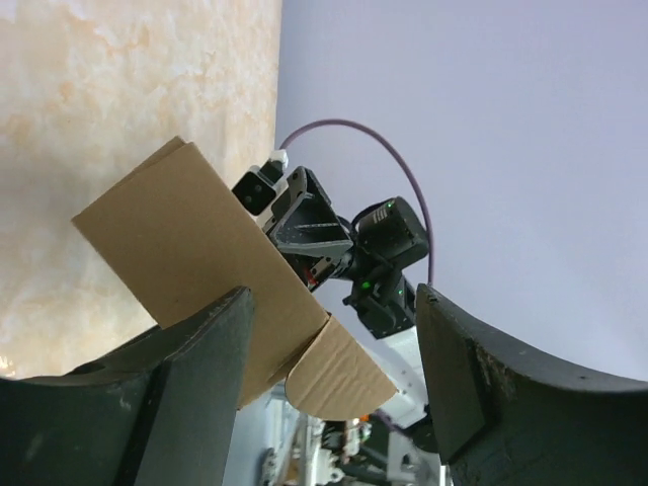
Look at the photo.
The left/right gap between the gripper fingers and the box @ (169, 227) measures 0.061 meters left.
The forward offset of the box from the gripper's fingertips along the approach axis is 0.019 meters.
